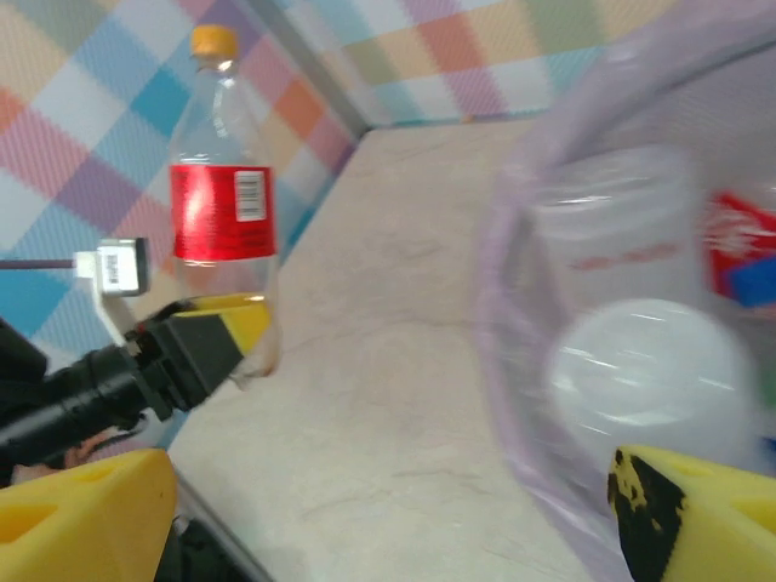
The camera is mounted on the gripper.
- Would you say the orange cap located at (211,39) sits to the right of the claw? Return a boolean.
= false
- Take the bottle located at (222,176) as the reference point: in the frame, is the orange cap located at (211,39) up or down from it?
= up
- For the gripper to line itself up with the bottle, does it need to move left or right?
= left
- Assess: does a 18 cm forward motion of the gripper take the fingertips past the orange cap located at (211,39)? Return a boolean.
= false
